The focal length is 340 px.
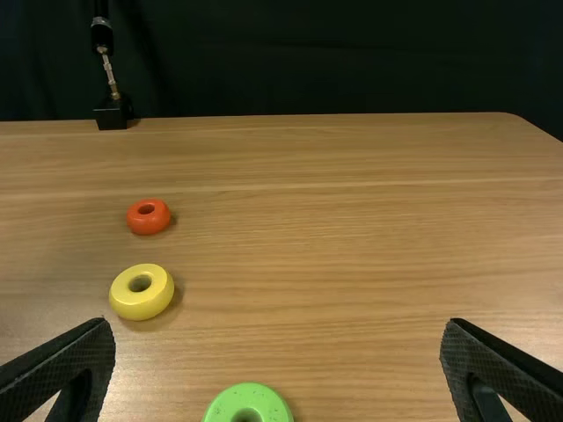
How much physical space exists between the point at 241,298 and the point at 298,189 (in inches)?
6.79

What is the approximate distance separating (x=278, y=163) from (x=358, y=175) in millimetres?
107

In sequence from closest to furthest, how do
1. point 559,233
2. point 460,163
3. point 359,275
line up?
point 359,275 < point 559,233 < point 460,163

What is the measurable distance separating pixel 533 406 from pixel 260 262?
0.261 meters

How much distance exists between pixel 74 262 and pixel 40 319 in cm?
6.3

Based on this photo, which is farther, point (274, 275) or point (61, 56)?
point (61, 56)

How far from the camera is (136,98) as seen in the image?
681 mm

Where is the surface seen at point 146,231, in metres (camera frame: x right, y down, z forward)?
(-0.129, 0.019, 0.339)

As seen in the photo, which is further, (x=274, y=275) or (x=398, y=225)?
(x=398, y=225)

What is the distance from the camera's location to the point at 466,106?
65.0 cm

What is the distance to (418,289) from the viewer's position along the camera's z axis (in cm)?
28.9

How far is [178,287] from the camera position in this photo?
0.292 metres

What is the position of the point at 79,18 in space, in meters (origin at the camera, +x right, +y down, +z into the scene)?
(-0.352, -0.348, 0.605)

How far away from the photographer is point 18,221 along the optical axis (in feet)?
1.194

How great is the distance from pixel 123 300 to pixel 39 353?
0.198 m

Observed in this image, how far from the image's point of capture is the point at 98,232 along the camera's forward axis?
350 mm

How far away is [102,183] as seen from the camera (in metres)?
0.425

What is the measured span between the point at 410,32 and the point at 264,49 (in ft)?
0.840

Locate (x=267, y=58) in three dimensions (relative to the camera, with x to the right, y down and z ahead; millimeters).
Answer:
(-15, -283, 625)

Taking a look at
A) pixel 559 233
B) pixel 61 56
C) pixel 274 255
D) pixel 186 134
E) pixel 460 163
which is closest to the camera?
pixel 274 255

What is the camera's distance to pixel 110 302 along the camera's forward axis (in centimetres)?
25.9

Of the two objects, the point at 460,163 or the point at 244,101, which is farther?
the point at 244,101

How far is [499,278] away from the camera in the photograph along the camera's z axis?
29.8 cm
